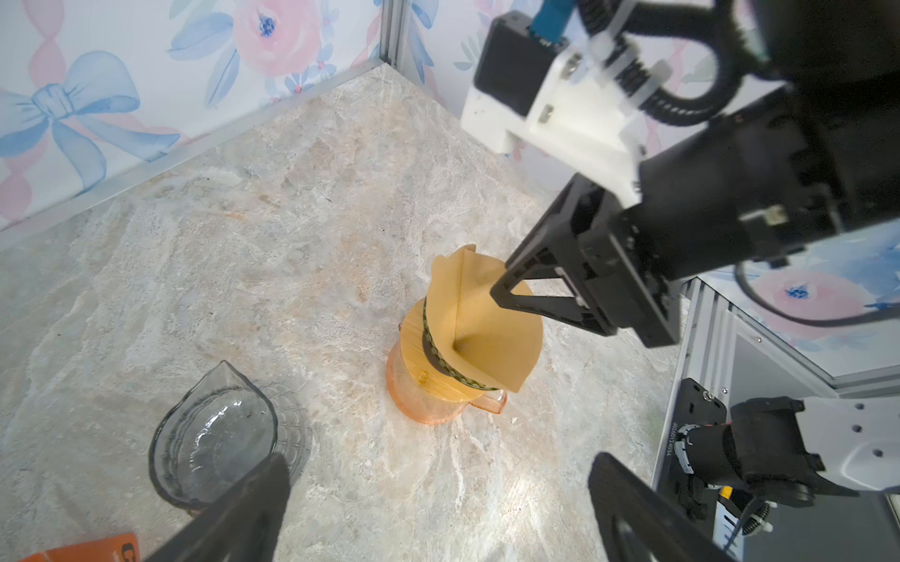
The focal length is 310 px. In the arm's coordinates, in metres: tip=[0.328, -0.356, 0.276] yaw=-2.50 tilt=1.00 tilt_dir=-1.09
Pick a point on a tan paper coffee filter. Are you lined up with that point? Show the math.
Tan paper coffee filter: pixel (489, 340)
Where the gripper would land, going straight down: (378, 476)
Offset right in the picture ≈ 0.078 m
Offset up in the picture ≈ 0.094 m
Picture right, in the arm's axes = (cos(yaw), sin(yaw)) = (cos(-2.50), sin(-2.50)) = (-0.801, -0.598)
Picture up, in the arm's axes = (-sin(yaw), cos(yaw)) = (0.598, -0.801)
Move = offset right × picture right + offset up × picture up = 0.078 × (-0.801, -0.598) + 0.094 × (0.598, -0.801) = (-0.006, -0.122) m
New position = tip + move = (0.328, -0.356) + (-0.006, -0.122) = (0.322, -0.478) m
Length of the move = √((-0.006)² + (-0.122)²) = 0.122 m
Lined up (within 0.02 m)? 0.122 ≥ 0.02, so no
